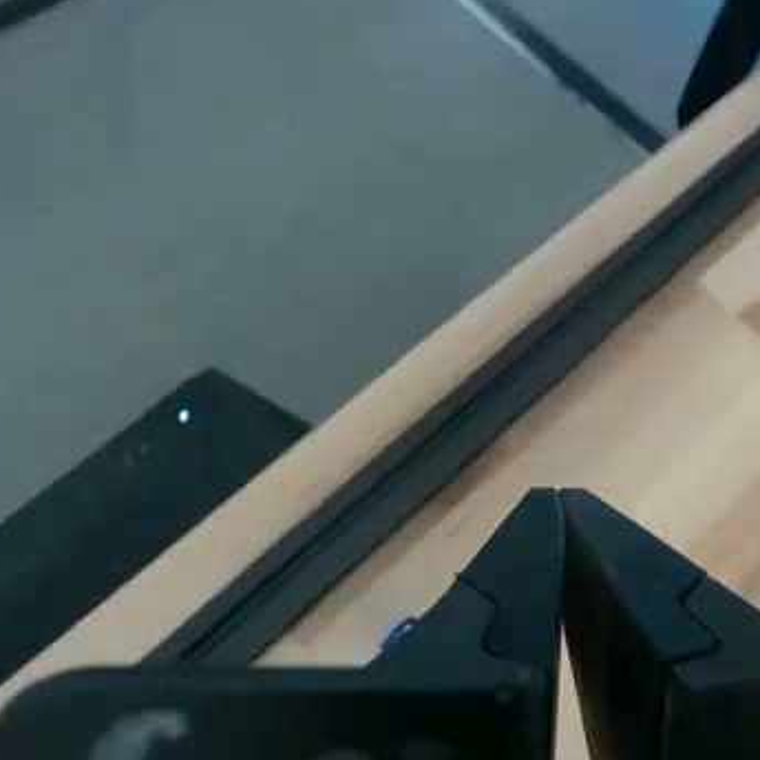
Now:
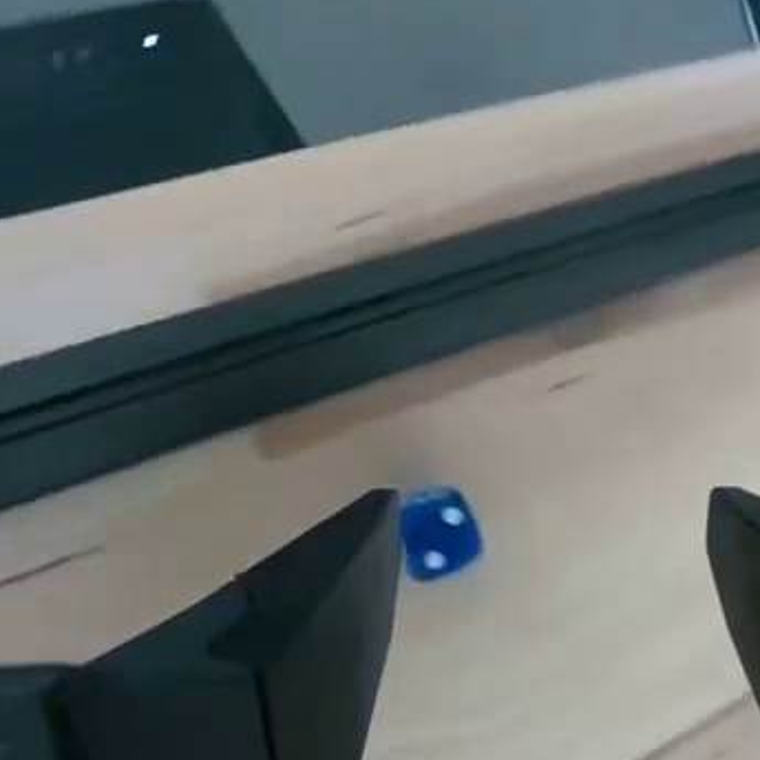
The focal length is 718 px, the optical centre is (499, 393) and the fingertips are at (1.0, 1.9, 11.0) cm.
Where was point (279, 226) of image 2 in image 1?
[263, 518]
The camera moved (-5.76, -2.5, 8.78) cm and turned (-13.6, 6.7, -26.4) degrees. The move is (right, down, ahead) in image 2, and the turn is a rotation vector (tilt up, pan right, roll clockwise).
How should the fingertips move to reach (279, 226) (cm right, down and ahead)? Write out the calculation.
Same point in image 1: (263, 518)
Lens distortion: small
Corrected for the turn = (263, 518) rotated by (13.6, -6.7, 26.4) degrees = (173, 210)
Shift in x = 173 - 279 = -106 px
Pixels from centre = 173 - 499 = -326 px
Depth = (focal length * move right - pixels from centre * move ahead) / shift = (718 * (-5.76) - (-326) * 8.78) / (-106) = (-4135.68 - (-2862.28)) / (-106) = -1273.4 / (-106) = 12.0 cm
Right of the camera = (x - centre x) * depth / focal length = (279 - 499) * 12.0 / 718 = -3.7 cm
Down from the camera = (y - centre y) * depth / focal length = (226 - 393) * 12.0 / 718 = -2.8 cm
From the fingertips = (right, down, depth) - fingertips = (-3.7, -2.8, 12.0) - (1.0, 1.9, 11.0) = (-4.7, -4.7, 1.0) cm
Between the fingers? no
